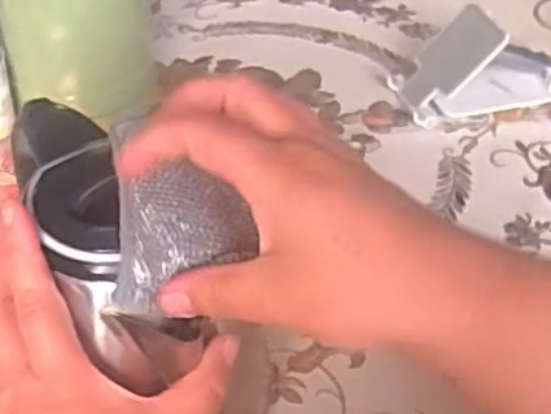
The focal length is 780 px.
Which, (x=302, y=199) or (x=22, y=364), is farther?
(x=22, y=364)

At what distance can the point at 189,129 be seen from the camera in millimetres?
314

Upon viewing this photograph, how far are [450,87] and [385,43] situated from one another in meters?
0.14

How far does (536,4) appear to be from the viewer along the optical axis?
0.85 metres

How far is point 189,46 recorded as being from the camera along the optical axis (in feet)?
2.58

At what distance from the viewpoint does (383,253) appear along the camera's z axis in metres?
0.29

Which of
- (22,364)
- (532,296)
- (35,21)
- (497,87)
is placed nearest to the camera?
(532,296)

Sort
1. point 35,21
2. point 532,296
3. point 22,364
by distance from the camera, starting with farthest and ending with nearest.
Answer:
point 35,21, point 22,364, point 532,296

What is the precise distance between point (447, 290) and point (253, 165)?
8.2 centimetres

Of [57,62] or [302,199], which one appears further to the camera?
[57,62]

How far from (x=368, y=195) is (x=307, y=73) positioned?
0.47 meters

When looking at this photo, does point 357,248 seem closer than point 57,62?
Yes

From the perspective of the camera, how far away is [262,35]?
0.80 metres

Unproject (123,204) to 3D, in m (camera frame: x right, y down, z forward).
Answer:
(-0.065, -0.001, 0.330)

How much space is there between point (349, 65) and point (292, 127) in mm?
437

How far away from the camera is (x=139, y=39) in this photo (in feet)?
2.17

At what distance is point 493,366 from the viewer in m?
0.28

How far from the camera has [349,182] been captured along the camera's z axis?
29.4cm

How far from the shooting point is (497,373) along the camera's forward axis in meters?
0.28

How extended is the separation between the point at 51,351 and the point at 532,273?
0.19 metres

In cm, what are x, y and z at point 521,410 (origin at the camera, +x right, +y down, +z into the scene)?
(8.0, 6.8, 27.7)

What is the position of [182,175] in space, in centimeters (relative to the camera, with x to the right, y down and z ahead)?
(-4.2, -1.4, 35.3)

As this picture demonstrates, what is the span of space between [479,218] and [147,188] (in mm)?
349
